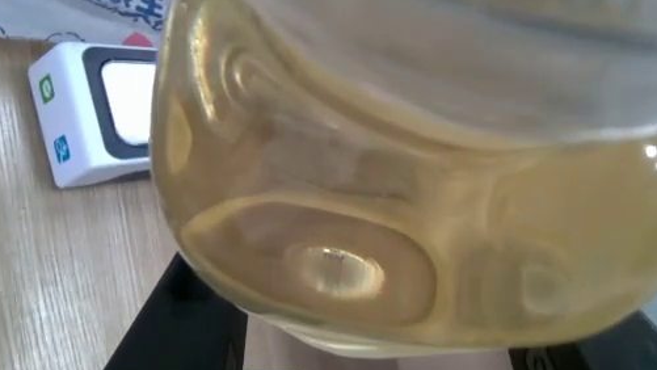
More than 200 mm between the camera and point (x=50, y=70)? Yes
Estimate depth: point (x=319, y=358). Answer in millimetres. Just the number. 476
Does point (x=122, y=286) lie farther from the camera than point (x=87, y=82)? Yes
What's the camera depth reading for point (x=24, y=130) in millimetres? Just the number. 310
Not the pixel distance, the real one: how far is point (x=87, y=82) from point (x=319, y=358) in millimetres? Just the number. 359
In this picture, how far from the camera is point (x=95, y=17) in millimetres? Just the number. 317
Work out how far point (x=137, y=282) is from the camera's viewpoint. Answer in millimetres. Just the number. 351
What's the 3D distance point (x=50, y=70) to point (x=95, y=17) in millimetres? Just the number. 52
